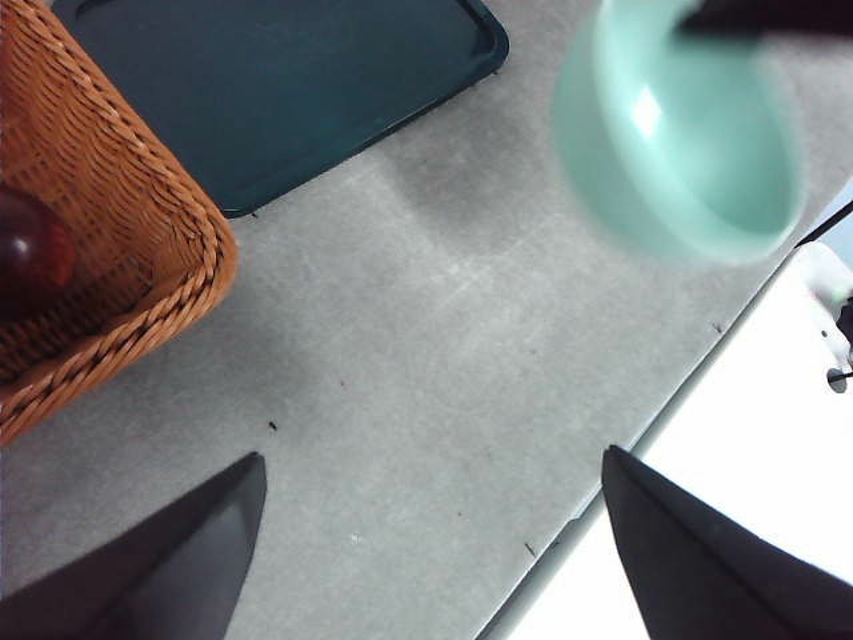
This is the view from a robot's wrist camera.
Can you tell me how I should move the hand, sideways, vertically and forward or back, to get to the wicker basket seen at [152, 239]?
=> 13.9 cm to the left, 0.4 cm up, 18.6 cm forward
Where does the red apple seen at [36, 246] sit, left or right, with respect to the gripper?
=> left
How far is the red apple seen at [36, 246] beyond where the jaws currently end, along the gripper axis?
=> 13.9 cm
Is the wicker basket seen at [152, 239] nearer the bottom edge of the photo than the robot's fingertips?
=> no
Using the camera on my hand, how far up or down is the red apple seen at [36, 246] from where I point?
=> 1.2 cm up
